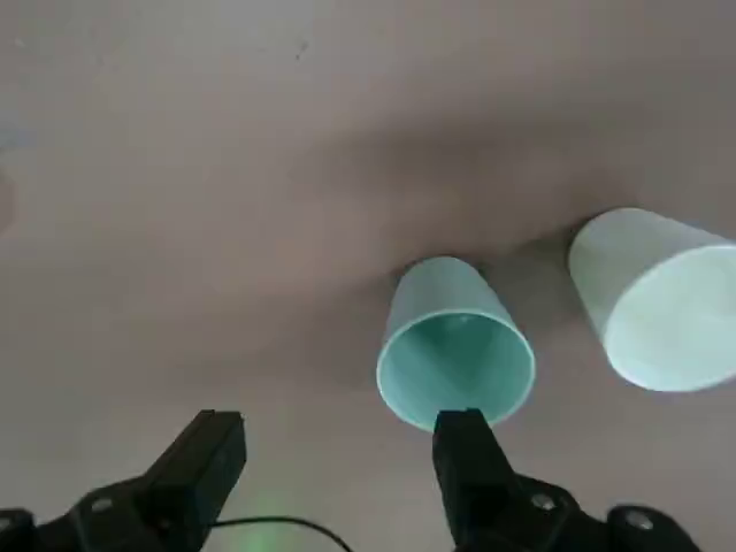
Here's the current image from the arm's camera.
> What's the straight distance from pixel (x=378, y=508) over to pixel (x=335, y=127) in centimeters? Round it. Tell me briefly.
The distance is about 32 centimeters.
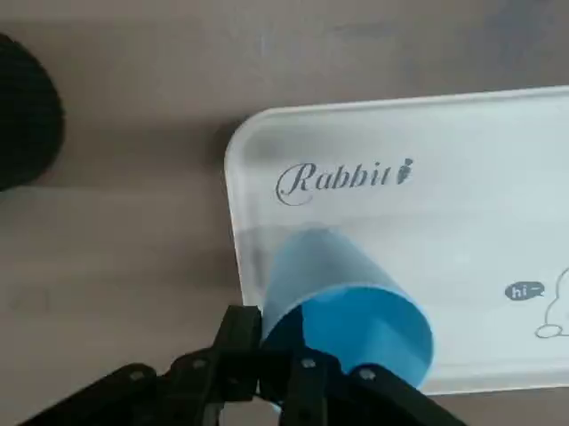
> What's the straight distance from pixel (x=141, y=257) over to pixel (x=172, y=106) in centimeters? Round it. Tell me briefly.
The distance is about 11 centimeters.
